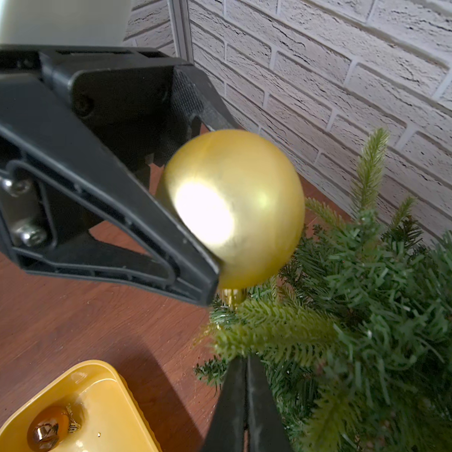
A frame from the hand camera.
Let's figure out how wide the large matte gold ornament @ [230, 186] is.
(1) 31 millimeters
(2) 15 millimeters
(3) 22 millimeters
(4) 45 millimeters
4
